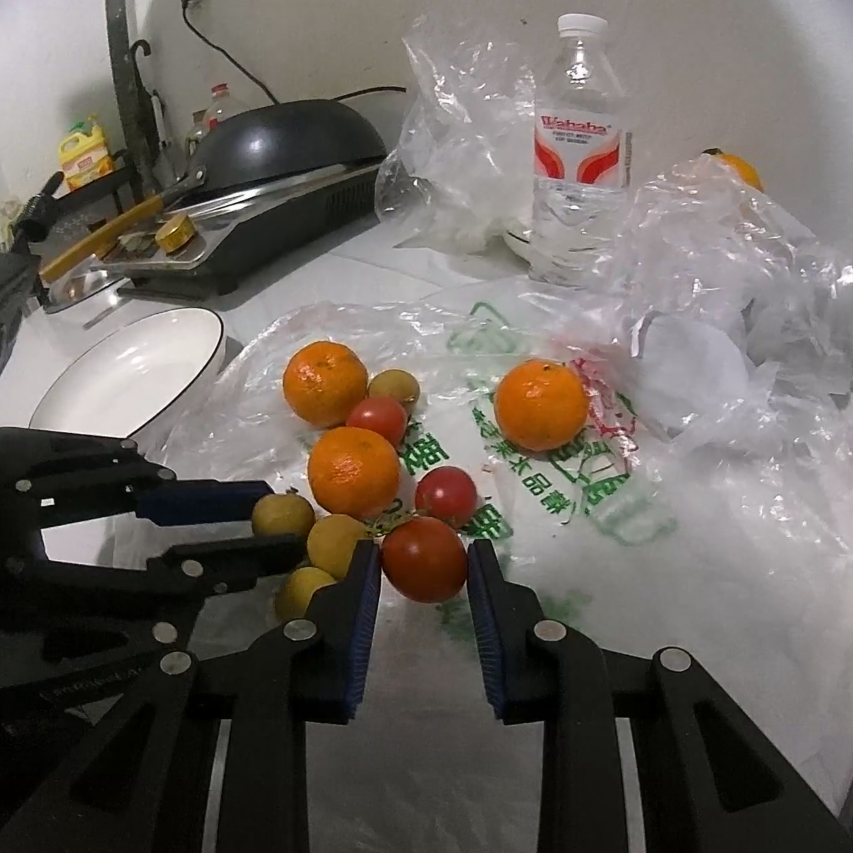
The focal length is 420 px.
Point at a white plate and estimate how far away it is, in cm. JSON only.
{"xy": [143, 375], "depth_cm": 27.7}
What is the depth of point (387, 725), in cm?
11.9
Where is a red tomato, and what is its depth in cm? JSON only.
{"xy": [422, 550], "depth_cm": 11.3}
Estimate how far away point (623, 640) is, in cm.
13.0
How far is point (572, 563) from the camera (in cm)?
15.8
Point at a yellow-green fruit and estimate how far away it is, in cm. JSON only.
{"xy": [332, 541], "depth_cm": 15.1}
